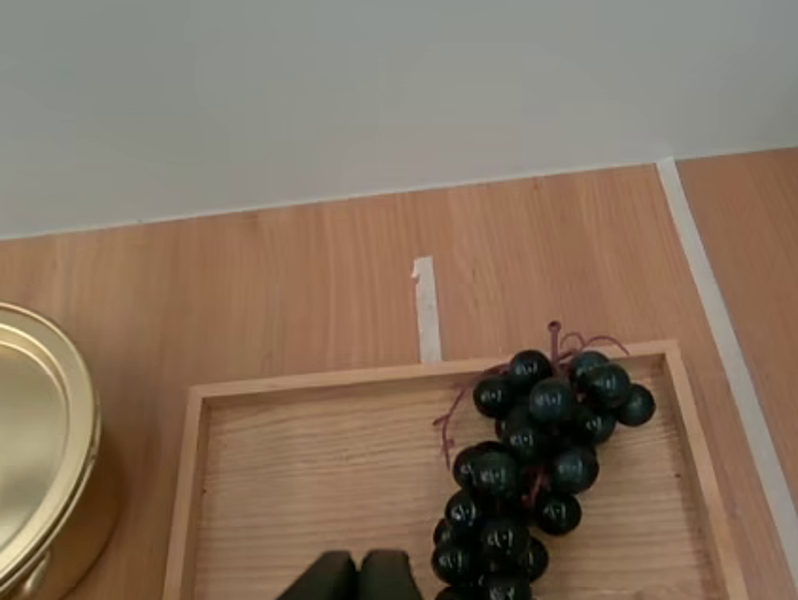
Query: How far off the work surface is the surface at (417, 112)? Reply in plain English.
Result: Relative to the work surface, the height of the surface at (417, 112) is 60mm.
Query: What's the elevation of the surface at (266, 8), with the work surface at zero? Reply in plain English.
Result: Relative to the work surface, the height of the surface at (266, 8) is 136mm.
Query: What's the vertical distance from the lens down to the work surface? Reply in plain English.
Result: The lens's height over the work surface is 352mm.
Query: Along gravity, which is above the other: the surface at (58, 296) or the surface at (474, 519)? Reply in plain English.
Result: The one that's higher is the surface at (474, 519).
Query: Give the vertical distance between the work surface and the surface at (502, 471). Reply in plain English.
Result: Measured up from the work surface, the surface at (502, 471) is at 60mm.
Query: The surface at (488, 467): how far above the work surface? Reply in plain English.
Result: Relative to the work surface, the height of the surface at (488, 467) is 59mm.
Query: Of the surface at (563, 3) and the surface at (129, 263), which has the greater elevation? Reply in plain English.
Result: Of the surface at (563, 3) and the surface at (129, 263), the surface at (563, 3) is higher.
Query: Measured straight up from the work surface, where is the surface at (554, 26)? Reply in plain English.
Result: Measured up from the work surface, the surface at (554, 26) is at 104mm.
